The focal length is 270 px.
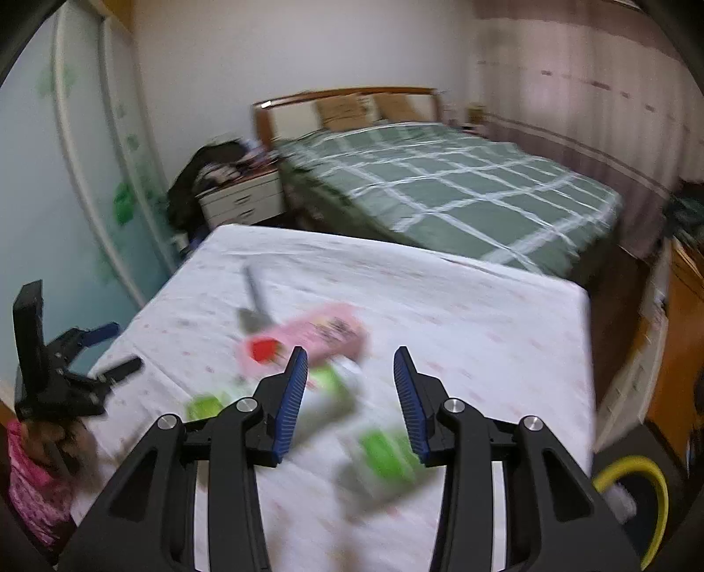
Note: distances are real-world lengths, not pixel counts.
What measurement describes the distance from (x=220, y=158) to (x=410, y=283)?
1826 mm

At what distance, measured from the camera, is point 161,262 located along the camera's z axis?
134.1 centimetres

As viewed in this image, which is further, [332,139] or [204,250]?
[332,139]

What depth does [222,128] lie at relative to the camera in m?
1.713

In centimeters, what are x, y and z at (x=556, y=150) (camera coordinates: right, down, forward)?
(206.1, -137.2, 182.3)

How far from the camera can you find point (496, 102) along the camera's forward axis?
215.8cm

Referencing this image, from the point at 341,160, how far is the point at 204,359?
4.763 feet

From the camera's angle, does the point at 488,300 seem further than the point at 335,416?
Yes

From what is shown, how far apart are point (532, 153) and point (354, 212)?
245.9cm

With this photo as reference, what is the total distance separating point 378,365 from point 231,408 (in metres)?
0.200

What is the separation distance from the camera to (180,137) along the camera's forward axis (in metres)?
1.579

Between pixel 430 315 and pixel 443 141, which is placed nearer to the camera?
pixel 430 315

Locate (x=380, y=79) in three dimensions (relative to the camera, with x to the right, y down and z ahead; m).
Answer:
(0.297, -1.985, 2.002)

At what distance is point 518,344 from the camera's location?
9.68 inches

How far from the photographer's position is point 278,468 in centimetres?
18.4

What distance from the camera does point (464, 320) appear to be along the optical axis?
0.928ft

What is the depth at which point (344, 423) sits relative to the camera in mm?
215

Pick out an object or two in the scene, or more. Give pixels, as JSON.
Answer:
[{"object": "yellow-rimmed bin", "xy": [634, 489]}, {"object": "wooden cabinet", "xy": [673, 335]}, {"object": "blurred pink carton", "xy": [308, 343]}]
